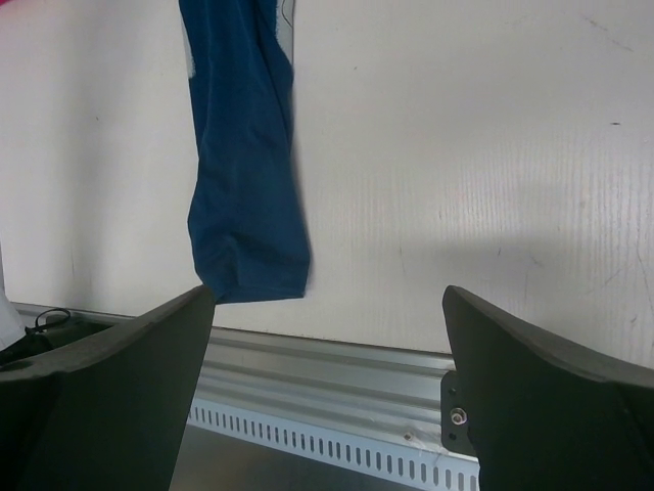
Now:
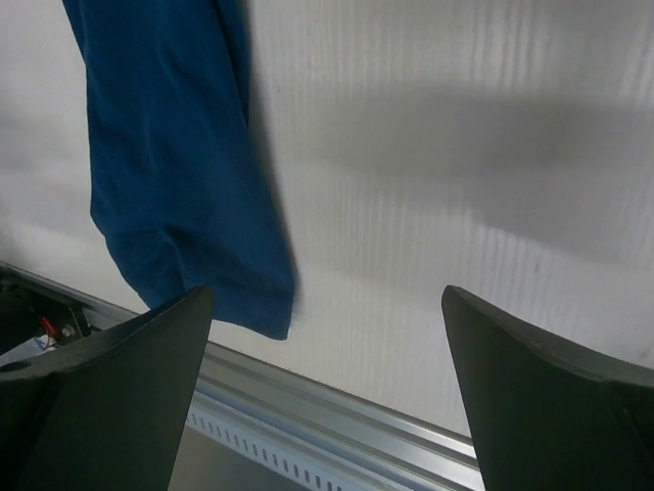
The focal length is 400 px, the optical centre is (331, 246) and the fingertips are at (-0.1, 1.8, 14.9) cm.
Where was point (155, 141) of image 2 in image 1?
[237, 175]
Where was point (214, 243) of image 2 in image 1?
[261, 239]
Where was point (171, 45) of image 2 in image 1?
[255, 126]
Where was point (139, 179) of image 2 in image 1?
[224, 195]
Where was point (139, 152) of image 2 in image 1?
[226, 182]
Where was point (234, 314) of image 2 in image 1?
[270, 280]
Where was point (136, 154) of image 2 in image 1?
[223, 184]
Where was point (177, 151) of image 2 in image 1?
[249, 180]
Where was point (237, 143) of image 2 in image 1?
[284, 172]
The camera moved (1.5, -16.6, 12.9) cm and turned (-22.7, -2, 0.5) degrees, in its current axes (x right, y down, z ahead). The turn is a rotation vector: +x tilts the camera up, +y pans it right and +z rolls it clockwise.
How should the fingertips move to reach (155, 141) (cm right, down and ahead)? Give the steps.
Same point in image 1: (237, 175)
Lens distortion: small
Corrected for the turn = (237, 175) rotated by (22.7, 2, -0.5) degrees = (236, -9)
Parallax in y = -9 - 141 = -150 px
Pixels from centre = -9 - 246 = -255 px
Depth = (focal length * move down - pixels from centre * move ahead) / parallax = (400 * (-16.6) - (-255) * 12.9) / (-150) = (-6640 - (-3289.5)) / (-150) = -3350.5 / (-150) = 22.3 cm
Right of the camera = (x - centre x) * depth / focal length = (155 - 331) * 22.3 / 400 = -9.8 cm
Down from the camera = (y - centre y) * depth / focal length = (141 - 246) * 22.3 / 400 = -5.9 cm
Offset = (right, down, depth) - fingertips = (-9.8, -5.9, 22.3) - (-0.1, 1.8, 14.9) = (-9.7, -7.7, 7.4) cm
Is that point where the fingertips would close? no
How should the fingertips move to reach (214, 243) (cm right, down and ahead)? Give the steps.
Same point in image 1: (261, 239)
Lens distortion: small
Corrected for the turn = (261, 239) rotated by (22.7, 2, -0.5) degrees = (269, 72)
Parallax in y = 72 - 243 = -171 px
Pixels from centre = 72 - 246 = -174 px
Depth = (focal length * move down - pixels from centre * move ahead) / parallax = (400 * (-16.6) - (-174) * 12.9) / (-171) = (-6640 - (-2244.6)) / (-171) = -4395.4 / (-171) = 25.7 cm
Right of the camera = (x - centre x) * depth / focal length = (214 - 331) * 25.7 / 400 = -7.5 cm
Down from the camera = (y - centre y) * depth / focal length = (243 - 246) * 25.7 / 400 = -0.2 cm
Offset = (right, down, depth) - fingertips = (-7.5, -0.2, 25.7) - (-0.1, 1.8, 14.9) = (-7.4, -2.0, 10.8) cm
Is that point where the fingertips would close? no
